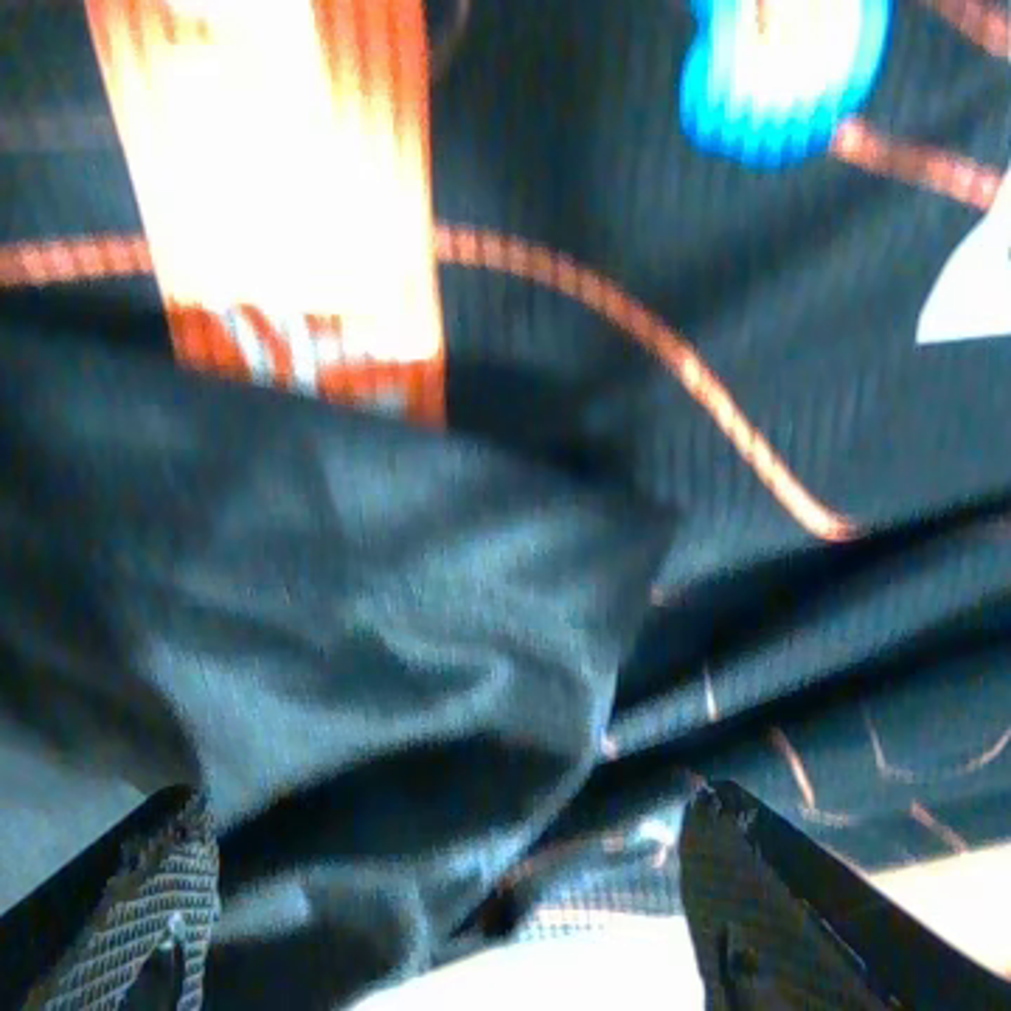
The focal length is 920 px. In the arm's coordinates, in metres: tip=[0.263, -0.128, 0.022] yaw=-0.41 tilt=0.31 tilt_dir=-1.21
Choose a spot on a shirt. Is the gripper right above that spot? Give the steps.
Shirt: pixel (386, 608)
Going straight down, the gripper lands at: (415, 716)
Offset right in the picture ≈ -0.002 m
Offset up in the picture ≈ 0.018 m
Picture right, in the arm's axes = (cos(yaw), sin(yaw)) = (cos(-0.41), sin(-0.41)) = (0.917, -0.399)
Picture up, in the arm's axes = (-sin(yaw), cos(yaw)) = (0.399, 0.917)
Move = offset right × picture right + offset up × picture up = -0.002 × (0.917, -0.399) + 0.018 × (0.399, 0.917) = (0.005, 0.017) m
New position = tip + move = (0.263, -0.128) + (0.005, 0.017) = (0.268, -0.111) m
Length of the move = √(0.005² + 0.017²) = 0.018 m
Lined up (within 0.02 m)? 0.018 < 0.02, so yes
